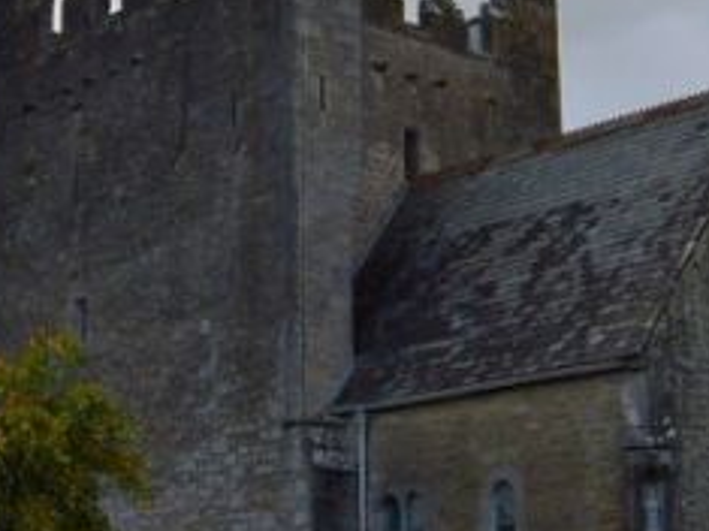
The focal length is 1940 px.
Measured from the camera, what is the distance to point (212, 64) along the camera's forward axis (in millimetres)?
34790

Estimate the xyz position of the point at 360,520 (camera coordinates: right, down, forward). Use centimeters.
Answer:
(10, 406, 3090)

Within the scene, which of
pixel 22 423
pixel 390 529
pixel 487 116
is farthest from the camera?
pixel 487 116

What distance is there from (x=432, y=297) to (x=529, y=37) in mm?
9468

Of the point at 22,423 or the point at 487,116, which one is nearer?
the point at 22,423

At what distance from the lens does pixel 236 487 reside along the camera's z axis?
106 feet

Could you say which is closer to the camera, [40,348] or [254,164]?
[40,348]

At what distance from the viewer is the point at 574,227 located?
31.3 meters

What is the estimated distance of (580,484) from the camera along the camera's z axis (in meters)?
27.9

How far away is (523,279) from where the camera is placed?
30960 millimetres

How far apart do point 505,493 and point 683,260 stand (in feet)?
14.4

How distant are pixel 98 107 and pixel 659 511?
603 inches

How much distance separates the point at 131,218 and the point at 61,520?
34.9ft

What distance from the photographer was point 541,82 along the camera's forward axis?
39.9 m

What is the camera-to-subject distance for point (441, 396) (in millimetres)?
29955

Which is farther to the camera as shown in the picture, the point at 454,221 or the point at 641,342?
the point at 454,221

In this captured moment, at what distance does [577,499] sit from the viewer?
2789cm

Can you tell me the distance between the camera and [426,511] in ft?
99.3

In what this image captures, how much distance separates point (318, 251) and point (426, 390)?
3.63 metres

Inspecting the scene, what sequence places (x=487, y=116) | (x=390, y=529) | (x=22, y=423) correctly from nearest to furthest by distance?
1. (x=22, y=423)
2. (x=390, y=529)
3. (x=487, y=116)

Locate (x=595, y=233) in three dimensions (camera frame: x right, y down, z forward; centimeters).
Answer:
(382, -50, 3075)

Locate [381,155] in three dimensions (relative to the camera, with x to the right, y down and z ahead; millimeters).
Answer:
(505, -2039, 36031)

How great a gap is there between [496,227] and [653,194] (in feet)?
10.9
